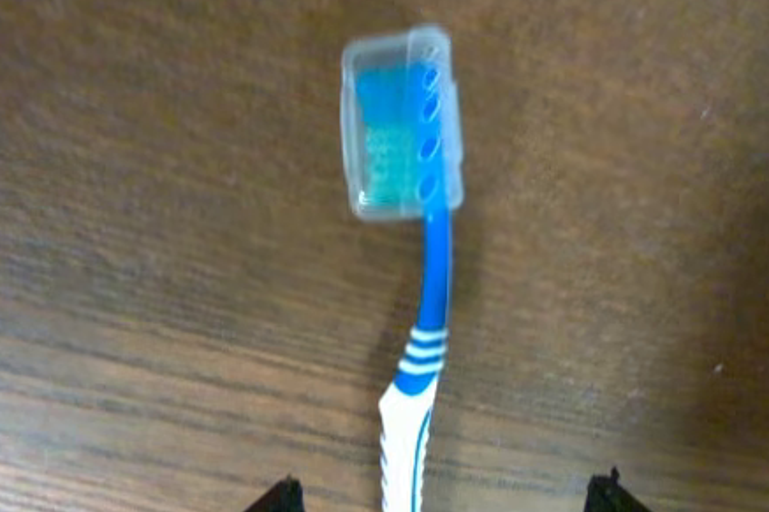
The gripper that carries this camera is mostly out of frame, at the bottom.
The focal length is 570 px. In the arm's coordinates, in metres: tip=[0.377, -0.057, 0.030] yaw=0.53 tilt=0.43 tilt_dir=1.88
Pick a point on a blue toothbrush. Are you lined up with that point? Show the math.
Blue toothbrush: at (410, 426)
Spot straight below the gripper: (429, 444)
Gap right in the picture ~ -0.004 m
Gap up in the picture ~ 0.005 m
Picture right, in the arm's axes = (cos(yaw), sin(yaw)) = (cos(0.53), sin(0.53)) = (0.863, 0.506)
Picture up, in the arm's axes = (-sin(yaw), cos(yaw)) = (-0.506, 0.863)
Move = gap right * picture right + gap up * picture up = -0.004 * (0.863, 0.506) + 0.005 * (-0.506, 0.863) = (-0.006, 0.002) m
Target = tip + move = (0.377, -0.057) + (-0.006, 0.002) = (0.371, -0.055) m
Length of the move = sqrt((-0.006)**2 + 0.002**2) = 0.006 m
Lined up (within 0.02 m)? 0.006 < 0.02, so yes
